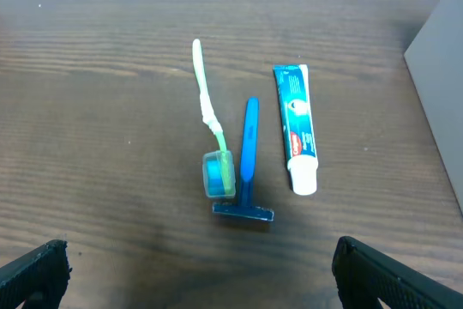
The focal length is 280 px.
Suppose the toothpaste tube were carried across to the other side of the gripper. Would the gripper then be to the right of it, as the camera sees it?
yes
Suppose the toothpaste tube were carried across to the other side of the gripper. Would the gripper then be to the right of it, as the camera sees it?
yes
